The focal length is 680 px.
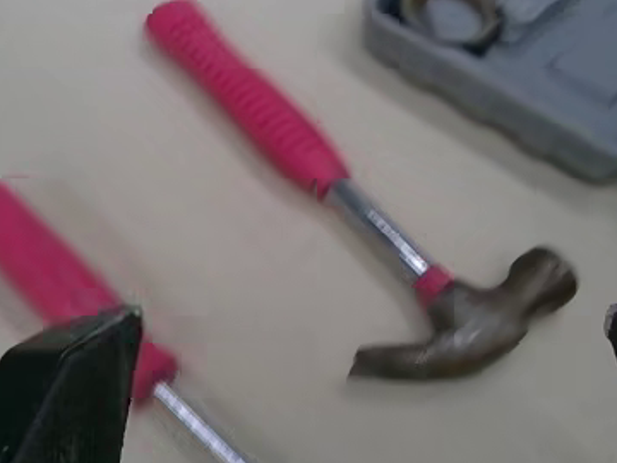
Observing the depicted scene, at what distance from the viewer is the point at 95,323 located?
0.295 ft

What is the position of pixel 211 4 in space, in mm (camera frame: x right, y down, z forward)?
(-39, -92, 278)

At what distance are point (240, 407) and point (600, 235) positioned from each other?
133mm

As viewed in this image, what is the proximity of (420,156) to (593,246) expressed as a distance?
66 millimetres

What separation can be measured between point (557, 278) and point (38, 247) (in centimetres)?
15.4

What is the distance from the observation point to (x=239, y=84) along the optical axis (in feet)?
0.780

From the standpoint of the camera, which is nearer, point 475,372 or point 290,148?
point 475,372

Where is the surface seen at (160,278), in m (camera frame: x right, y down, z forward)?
(-0.047, 0.015, 0.213)

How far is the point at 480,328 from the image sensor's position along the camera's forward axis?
19.5 cm

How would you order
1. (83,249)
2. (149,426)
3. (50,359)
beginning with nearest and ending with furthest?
(50,359) < (149,426) < (83,249)

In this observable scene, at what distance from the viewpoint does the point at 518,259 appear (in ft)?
0.693

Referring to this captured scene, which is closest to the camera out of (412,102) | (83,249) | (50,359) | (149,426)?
(50,359)

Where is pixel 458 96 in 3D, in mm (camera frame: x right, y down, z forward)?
(54, -48, 244)

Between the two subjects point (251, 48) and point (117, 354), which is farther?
point (251, 48)

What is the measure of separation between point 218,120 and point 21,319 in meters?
0.096

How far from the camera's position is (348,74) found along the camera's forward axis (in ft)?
0.858

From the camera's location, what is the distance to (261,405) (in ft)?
0.629

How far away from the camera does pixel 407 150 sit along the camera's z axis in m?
0.243

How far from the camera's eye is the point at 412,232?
22.5 centimetres

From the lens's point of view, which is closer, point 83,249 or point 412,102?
point 83,249

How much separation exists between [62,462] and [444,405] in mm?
142

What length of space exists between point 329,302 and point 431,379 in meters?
0.039

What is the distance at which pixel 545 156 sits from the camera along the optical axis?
244 mm
